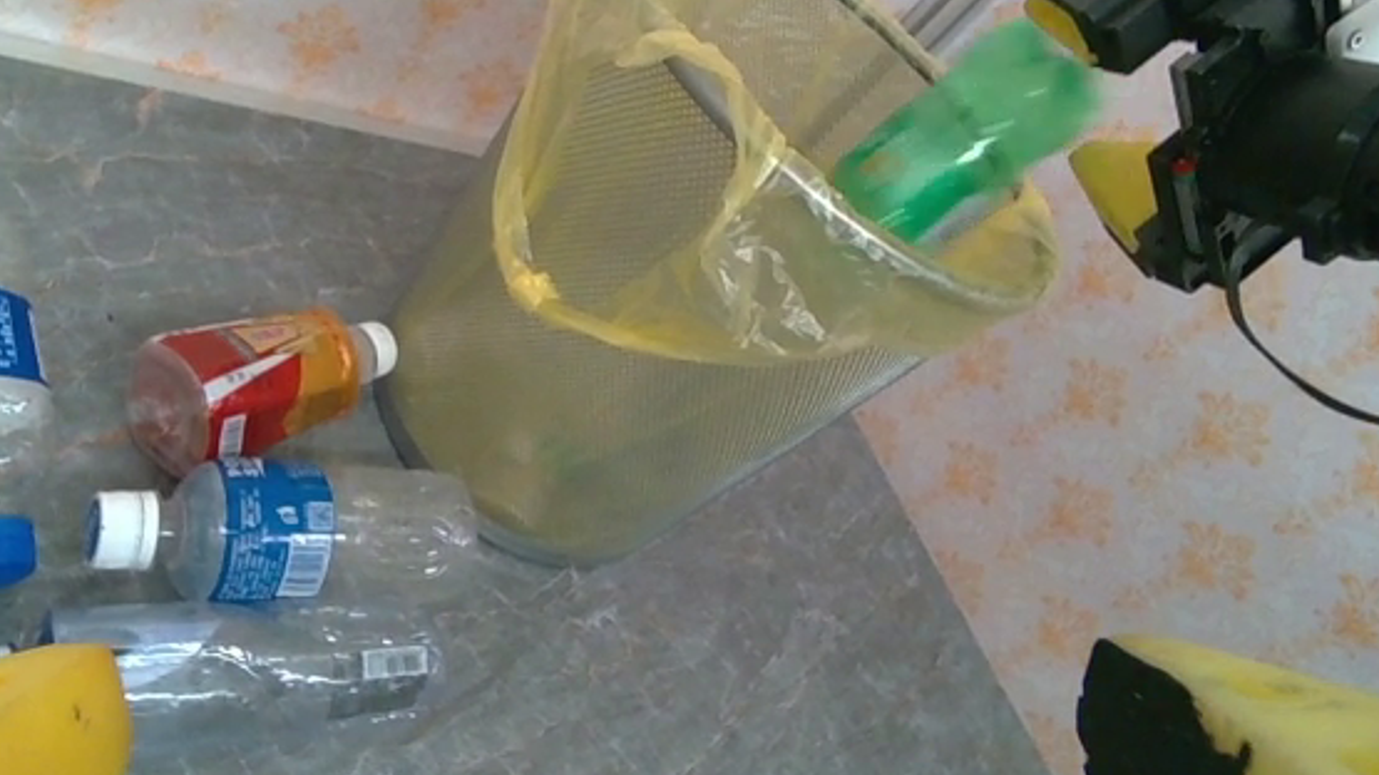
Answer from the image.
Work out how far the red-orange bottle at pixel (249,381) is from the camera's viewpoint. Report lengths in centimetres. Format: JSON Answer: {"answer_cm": 43}
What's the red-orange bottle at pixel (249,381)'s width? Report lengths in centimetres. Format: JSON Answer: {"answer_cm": 6}
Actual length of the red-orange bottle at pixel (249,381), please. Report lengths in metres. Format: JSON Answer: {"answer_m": 0.13}
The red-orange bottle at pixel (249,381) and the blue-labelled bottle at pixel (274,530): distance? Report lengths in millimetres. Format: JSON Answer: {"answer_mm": 72}
